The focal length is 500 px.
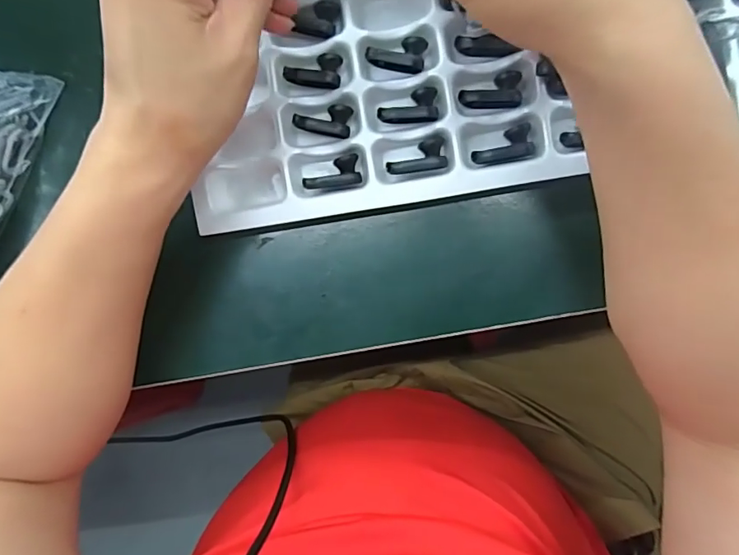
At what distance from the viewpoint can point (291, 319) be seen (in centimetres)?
31.7

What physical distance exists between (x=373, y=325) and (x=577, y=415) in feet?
0.837

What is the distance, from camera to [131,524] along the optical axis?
1049mm

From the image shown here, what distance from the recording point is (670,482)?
28.7 centimetres

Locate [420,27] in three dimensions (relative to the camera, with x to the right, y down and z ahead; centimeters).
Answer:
(3.0, -14.7, 29.6)

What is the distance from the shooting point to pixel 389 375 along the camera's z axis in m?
0.529

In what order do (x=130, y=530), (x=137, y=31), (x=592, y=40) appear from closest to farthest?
(x=592, y=40)
(x=137, y=31)
(x=130, y=530)

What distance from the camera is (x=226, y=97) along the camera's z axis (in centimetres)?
24.1

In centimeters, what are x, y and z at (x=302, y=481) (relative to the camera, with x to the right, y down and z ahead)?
(-4.7, 14.3, 35.3)

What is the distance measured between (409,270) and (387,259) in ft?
0.051

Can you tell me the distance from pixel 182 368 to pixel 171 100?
0.586 ft

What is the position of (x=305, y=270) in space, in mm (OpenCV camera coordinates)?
(-40, -4, 316)

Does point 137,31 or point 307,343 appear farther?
point 307,343

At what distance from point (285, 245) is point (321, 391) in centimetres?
24.2

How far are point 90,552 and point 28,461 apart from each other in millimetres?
933

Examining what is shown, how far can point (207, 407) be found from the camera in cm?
111.1

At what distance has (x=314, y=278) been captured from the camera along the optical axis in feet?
1.036

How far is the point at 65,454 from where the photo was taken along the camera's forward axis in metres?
0.290

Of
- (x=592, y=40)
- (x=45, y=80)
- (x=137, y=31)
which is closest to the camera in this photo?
(x=592, y=40)

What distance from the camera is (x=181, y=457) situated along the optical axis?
1.106m

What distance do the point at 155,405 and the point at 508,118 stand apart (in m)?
0.971

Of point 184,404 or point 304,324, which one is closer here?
point 304,324
